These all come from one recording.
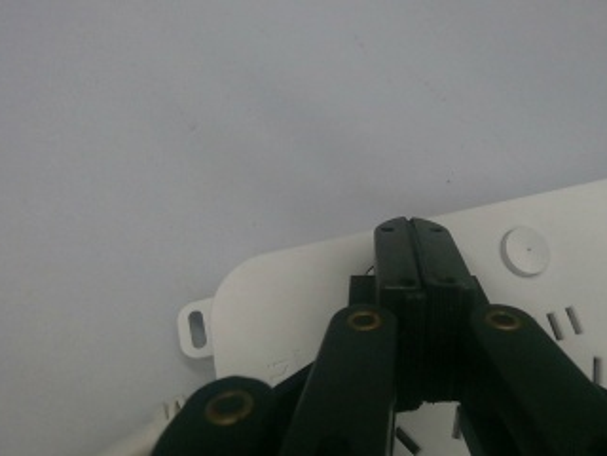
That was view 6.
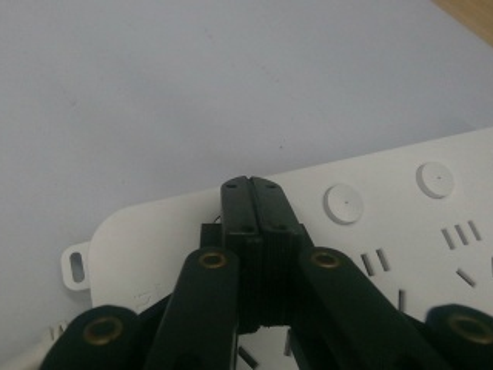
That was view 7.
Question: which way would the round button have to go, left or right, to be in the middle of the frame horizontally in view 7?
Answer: left

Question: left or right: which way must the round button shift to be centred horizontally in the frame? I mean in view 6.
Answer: left

